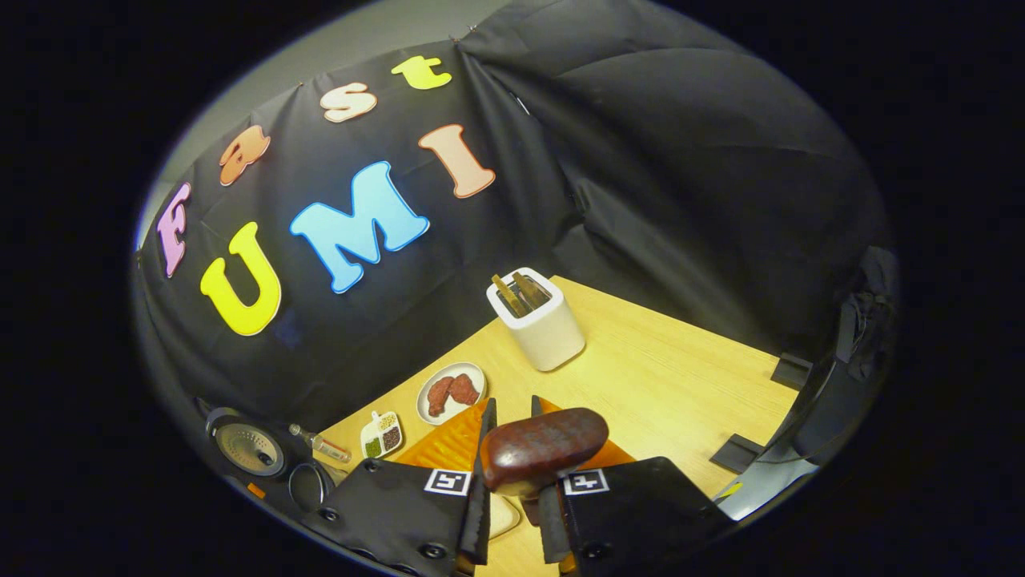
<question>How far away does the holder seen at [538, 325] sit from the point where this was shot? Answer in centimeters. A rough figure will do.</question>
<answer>Roughly 46 centimeters.</answer>
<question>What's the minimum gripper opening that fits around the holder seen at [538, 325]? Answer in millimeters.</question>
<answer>Just about 123 millimeters.</answer>
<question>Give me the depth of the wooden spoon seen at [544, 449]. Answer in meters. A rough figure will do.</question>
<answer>Maybe 0.06 meters.</answer>
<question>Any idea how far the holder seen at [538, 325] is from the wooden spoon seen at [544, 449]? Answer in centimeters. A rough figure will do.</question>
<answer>Around 40 centimeters, point to point.</answer>
